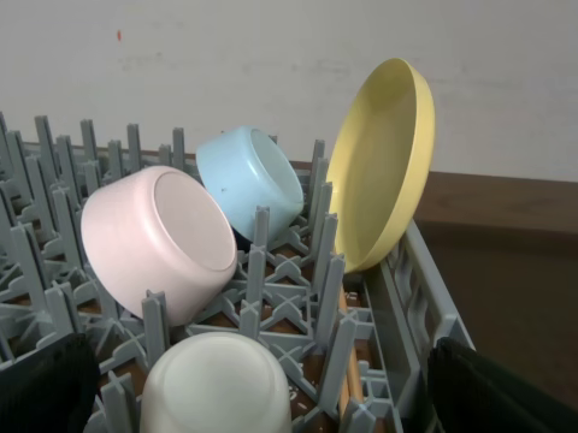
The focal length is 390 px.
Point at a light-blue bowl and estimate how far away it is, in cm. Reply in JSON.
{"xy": [251, 181], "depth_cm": 33.4}
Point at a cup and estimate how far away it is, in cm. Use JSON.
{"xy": [157, 235], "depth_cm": 24.2}
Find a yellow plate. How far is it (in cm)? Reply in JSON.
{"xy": [384, 144], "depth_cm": 35.2}
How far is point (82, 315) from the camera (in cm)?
29.8
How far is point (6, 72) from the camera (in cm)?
55.4
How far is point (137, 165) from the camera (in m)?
0.428
